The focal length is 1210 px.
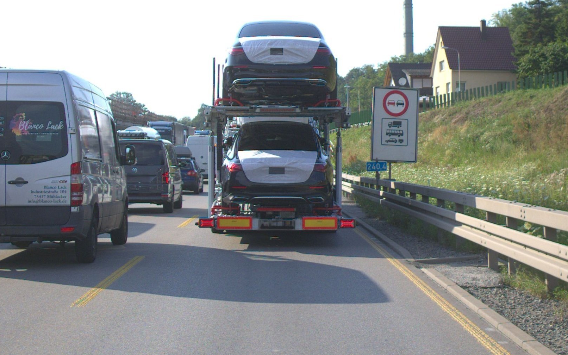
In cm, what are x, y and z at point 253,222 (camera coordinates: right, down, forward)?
(-48, 71, 1913)

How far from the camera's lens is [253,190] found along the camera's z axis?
18877 mm

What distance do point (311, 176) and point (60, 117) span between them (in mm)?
4972

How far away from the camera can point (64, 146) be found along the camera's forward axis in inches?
598

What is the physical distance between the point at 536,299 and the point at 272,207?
8.96 metres

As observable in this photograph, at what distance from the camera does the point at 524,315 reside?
11.4m

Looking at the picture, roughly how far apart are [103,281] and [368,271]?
344cm

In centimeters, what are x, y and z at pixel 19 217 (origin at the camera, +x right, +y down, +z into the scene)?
(-331, 49, 1509)

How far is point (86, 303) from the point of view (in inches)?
486

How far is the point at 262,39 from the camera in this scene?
751 inches

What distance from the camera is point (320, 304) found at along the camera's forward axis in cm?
1226

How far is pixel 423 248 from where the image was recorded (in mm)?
19251

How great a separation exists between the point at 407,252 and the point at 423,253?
248 millimetres

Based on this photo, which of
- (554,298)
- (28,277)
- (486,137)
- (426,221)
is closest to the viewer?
(554,298)

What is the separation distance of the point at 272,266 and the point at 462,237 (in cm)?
405

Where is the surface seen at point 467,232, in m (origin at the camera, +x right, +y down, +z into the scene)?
(2.48, 0.74, 16.38)

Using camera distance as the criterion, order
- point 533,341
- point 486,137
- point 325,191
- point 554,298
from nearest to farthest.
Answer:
point 533,341, point 554,298, point 325,191, point 486,137

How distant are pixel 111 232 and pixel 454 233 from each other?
589 centimetres

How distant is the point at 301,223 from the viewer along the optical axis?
19.2 meters

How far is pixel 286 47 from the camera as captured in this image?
742 inches

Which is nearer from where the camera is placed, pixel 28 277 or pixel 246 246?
pixel 28 277

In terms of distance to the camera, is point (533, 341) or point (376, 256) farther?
point (376, 256)

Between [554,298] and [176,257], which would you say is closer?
[554,298]
